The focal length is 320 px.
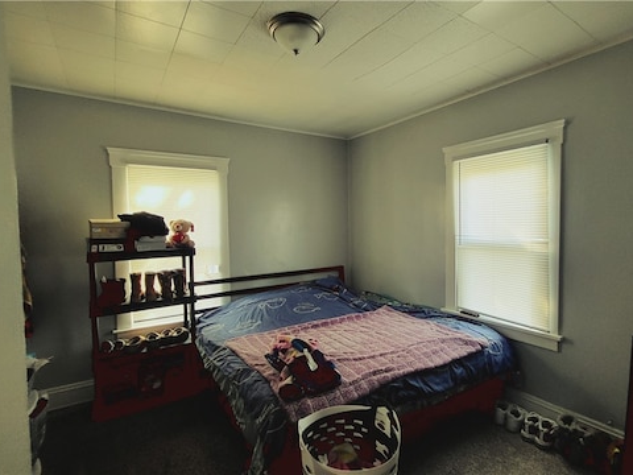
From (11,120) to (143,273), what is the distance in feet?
7.56

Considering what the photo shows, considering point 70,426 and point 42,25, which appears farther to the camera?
point 70,426

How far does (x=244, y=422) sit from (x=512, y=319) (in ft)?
6.70

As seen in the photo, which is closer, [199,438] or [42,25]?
[42,25]

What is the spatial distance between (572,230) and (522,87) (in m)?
1.09

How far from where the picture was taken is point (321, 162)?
12.6 feet

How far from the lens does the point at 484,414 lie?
2.29 meters

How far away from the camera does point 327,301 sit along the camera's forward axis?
124 inches

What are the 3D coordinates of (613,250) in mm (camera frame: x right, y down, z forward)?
(1820, 77, 1868)

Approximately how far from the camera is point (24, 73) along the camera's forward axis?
2290mm

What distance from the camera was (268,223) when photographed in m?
3.53

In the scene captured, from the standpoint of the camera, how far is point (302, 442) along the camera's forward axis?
133 centimetres

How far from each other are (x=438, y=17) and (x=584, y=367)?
2296mm

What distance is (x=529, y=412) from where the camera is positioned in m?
2.22

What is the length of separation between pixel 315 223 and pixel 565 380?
2.68 metres

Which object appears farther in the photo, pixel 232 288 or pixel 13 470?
pixel 232 288

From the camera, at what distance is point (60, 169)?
2.62 metres

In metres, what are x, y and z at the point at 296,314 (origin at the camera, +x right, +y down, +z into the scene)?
(-0.17, 0.68, 2.84)

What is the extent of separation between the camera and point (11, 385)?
62cm

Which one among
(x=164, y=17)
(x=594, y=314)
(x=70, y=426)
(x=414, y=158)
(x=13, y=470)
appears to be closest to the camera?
(x=13, y=470)

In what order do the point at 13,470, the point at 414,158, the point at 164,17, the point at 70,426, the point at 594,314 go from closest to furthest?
1. the point at 13,470
2. the point at 164,17
3. the point at 594,314
4. the point at 70,426
5. the point at 414,158

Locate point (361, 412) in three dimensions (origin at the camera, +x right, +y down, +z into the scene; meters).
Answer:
(0.21, 0.81, 1.47)

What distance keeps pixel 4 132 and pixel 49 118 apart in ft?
8.40
